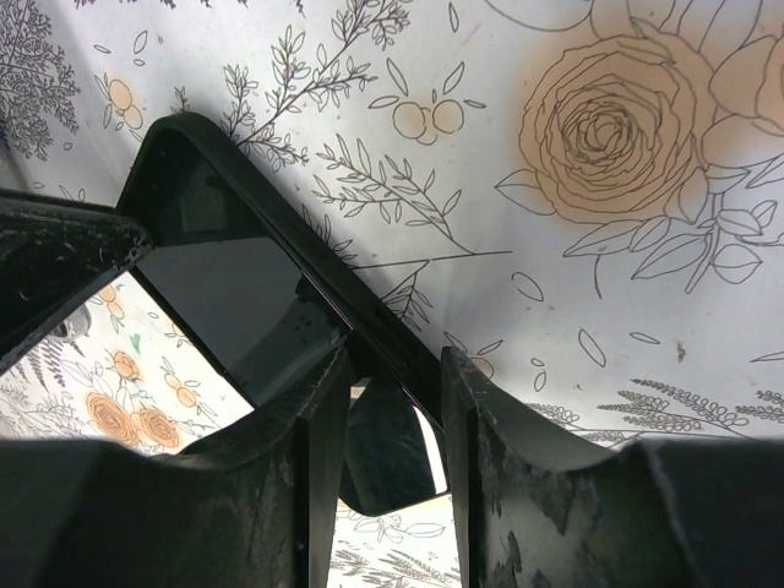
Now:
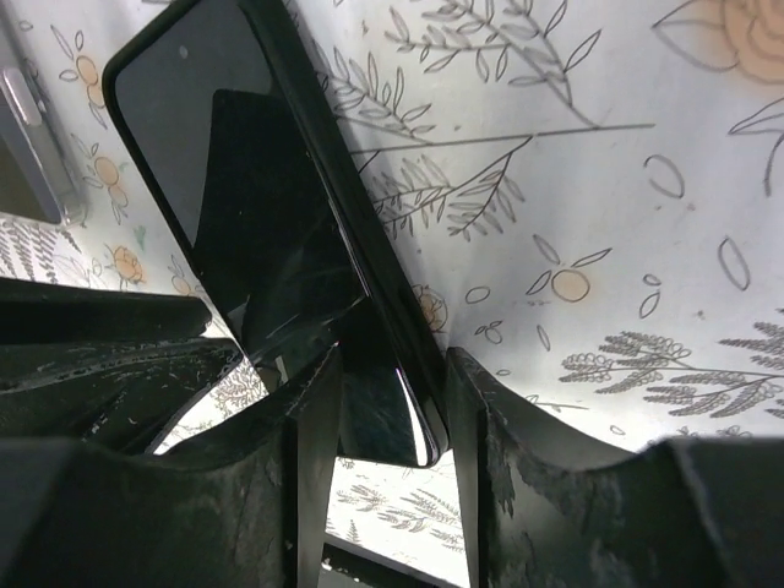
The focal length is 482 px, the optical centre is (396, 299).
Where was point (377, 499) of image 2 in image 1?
[360, 562]
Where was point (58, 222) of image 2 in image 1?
[65, 334]
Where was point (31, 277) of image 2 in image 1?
[40, 380]
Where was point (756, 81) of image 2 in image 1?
[570, 222]
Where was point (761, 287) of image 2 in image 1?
[614, 364]
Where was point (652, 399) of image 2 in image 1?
hidden
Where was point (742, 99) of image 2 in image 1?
[565, 234]
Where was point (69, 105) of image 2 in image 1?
hidden
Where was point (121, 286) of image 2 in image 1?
[121, 383]
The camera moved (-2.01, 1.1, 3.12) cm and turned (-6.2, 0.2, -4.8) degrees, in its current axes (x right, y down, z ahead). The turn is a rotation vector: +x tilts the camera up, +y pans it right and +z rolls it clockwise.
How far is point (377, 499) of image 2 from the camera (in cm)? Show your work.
In image 1: (360, 562)
Lens distortion: small
Corrected for the turn = (360, 562) rotated by (6.2, -0.2, 4.8) degrees = (341, 494)
Parallax in x = 341 - 377 = -36 px
Pixels from centre = 341 - 396 = -55 px
Depth = (focal length * move right - pixels from centre * move ahead) / parallax = (482 * (-2.01) - (-55) * 3.12) / (-36) = (-968.82 - (-171.6)) / (-36) = -797.22 / (-36) = 22.1 cm
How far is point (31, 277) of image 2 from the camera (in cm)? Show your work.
In image 1: (40, 380)
Lens distortion: small
Corrected for the turn = (40, 380) rotated by (6.2, -0.2, 4.8) degrees = (37, 298)
Parallax in y = 298 - 277 = 21 px
Pixels from centre = 298 - 299 = -1 px
Depth = (focal length * move down - pixels from centre * move ahead) / parallax = (482 * 1.1 - (-1) * 3.12) / 21 = (530.2 - (-3.12)) / 21 = 533.32 / 21 = 25.4 cm
